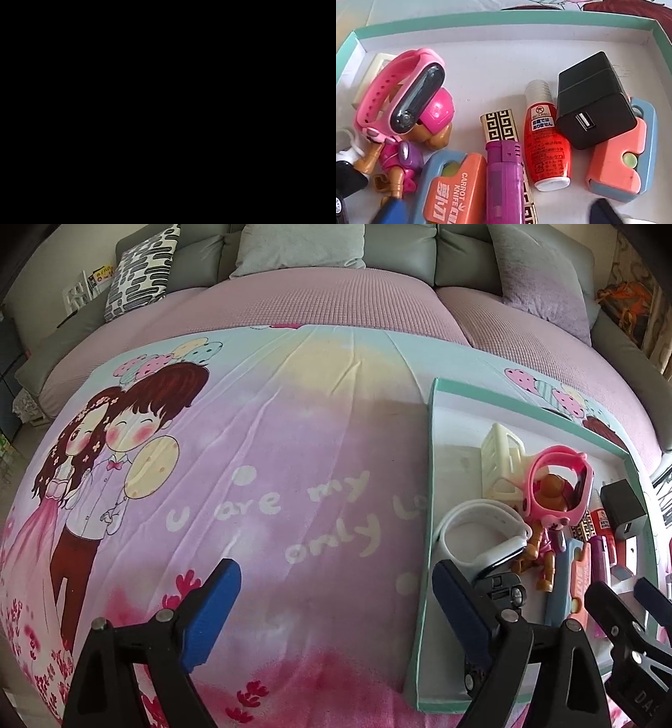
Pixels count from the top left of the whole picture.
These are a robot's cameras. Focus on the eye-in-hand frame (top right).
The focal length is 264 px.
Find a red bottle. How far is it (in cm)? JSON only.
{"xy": [545, 148], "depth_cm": 15.0}
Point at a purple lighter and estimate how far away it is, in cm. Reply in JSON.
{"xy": [505, 219], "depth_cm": 12.7}
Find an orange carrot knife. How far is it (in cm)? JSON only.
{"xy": [446, 206], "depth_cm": 13.6}
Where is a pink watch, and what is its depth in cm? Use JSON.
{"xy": [403, 94], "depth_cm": 13.3}
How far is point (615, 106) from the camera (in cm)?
13.2
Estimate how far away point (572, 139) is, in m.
0.153
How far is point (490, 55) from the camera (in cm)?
21.9
